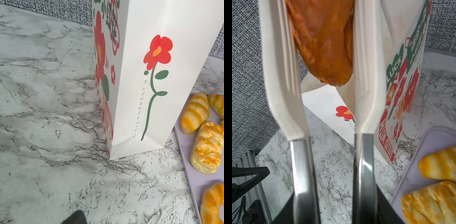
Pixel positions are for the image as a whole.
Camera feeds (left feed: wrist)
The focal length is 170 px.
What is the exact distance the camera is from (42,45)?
496 mm

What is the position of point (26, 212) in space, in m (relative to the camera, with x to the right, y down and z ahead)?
(-0.113, 0.133, 0.290)

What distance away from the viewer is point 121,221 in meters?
0.276

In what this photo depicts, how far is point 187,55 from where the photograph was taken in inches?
7.21

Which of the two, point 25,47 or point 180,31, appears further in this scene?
point 25,47

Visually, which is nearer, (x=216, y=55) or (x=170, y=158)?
(x=170, y=158)

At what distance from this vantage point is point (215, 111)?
0.401 meters

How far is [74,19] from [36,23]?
0.103 meters

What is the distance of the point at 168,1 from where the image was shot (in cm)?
14.3

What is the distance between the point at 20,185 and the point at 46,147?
62mm

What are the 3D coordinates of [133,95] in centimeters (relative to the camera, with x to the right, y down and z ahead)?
(2.8, -1.9, 21.9)

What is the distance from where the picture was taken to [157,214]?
0.913 feet

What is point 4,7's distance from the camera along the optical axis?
56.2 centimetres

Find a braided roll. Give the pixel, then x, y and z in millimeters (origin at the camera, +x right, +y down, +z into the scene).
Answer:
(208,147), at (186, 65, 300)

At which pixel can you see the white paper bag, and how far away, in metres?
[156,69], 0.197 metres

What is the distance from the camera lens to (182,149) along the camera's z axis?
344 millimetres

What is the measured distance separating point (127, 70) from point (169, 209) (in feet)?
0.772

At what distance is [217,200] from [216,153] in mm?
80
